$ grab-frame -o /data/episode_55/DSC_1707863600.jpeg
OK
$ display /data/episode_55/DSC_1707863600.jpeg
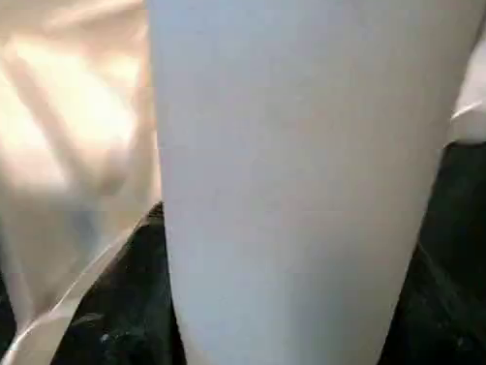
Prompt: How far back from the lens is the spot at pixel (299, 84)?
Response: 4.4 cm.

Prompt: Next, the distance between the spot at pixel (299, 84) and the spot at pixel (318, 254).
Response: 2.4 cm.

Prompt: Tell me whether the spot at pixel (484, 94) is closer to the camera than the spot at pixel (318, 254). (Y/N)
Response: N.

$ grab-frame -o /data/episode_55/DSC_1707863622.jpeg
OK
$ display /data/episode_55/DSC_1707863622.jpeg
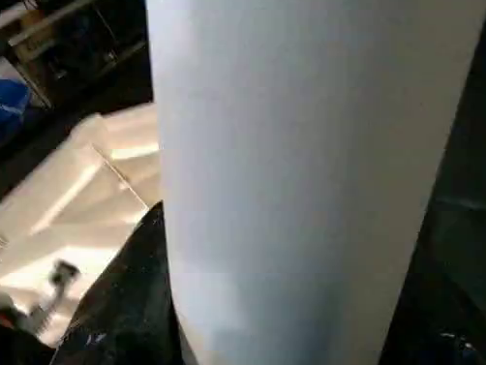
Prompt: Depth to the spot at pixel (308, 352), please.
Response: 6.1 cm.

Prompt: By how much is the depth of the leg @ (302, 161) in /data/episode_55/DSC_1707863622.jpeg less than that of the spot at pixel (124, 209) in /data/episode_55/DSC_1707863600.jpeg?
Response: 17.5 cm.

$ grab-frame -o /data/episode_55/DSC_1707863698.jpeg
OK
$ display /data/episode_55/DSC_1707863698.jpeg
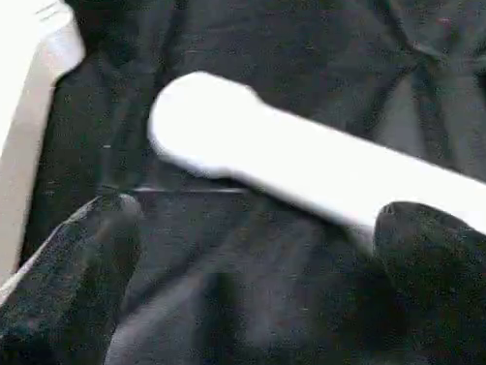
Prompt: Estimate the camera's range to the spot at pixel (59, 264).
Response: 6.7 cm.

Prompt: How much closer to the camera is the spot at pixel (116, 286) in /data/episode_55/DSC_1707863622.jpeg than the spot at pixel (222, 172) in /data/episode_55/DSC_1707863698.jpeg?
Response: 12.6 cm.

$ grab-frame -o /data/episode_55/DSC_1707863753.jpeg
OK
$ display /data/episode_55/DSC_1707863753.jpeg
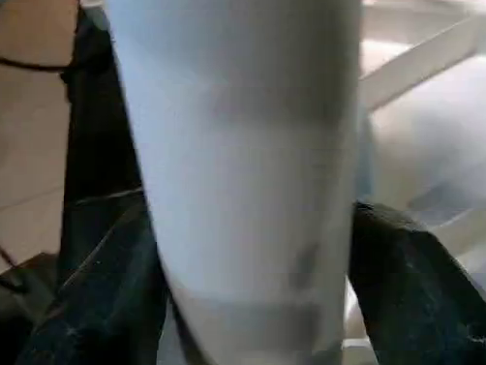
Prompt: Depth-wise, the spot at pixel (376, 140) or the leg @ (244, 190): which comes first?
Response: The leg @ (244, 190).

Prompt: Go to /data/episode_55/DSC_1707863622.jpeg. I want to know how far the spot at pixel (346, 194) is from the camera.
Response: 4.9 cm.

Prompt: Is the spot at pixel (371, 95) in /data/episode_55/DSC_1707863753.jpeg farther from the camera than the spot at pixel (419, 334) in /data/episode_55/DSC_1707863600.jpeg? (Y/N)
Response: Y.

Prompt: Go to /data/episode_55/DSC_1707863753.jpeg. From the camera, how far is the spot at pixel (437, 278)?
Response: 6.5 cm.

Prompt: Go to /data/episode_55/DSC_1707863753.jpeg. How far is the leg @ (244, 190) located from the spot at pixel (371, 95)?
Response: 21.0 cm.

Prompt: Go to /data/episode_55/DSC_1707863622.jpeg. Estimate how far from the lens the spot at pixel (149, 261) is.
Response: 7.1 cm.

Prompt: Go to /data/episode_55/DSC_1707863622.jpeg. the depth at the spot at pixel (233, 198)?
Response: 5.1 cm.

